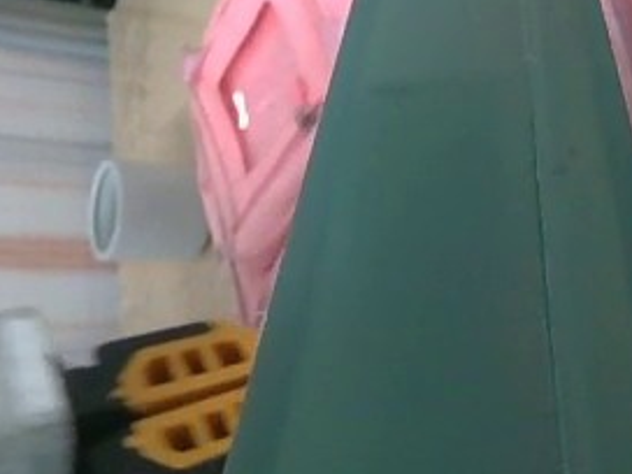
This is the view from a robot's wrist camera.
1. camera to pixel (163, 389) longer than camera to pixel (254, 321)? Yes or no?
No.
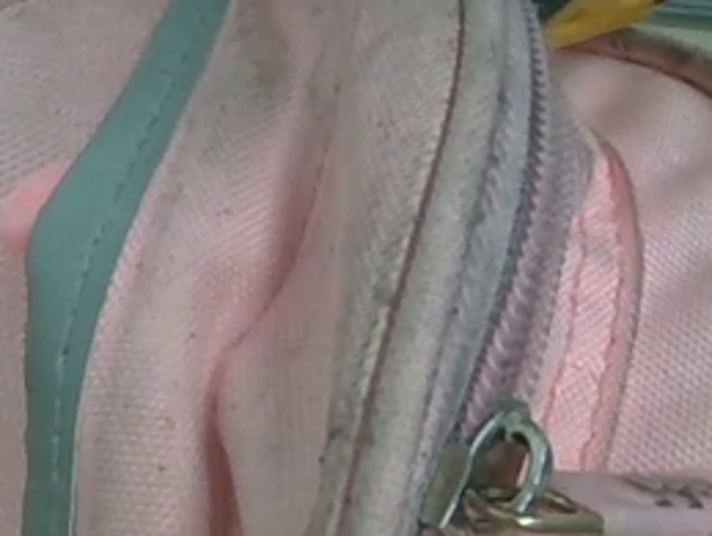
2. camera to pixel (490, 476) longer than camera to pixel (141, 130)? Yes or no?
No.
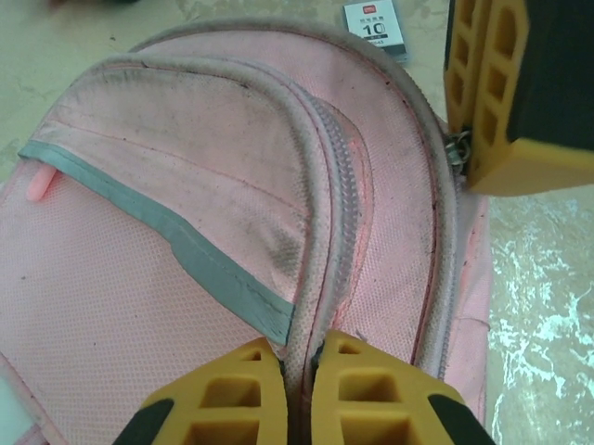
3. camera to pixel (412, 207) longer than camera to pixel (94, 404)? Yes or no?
No.
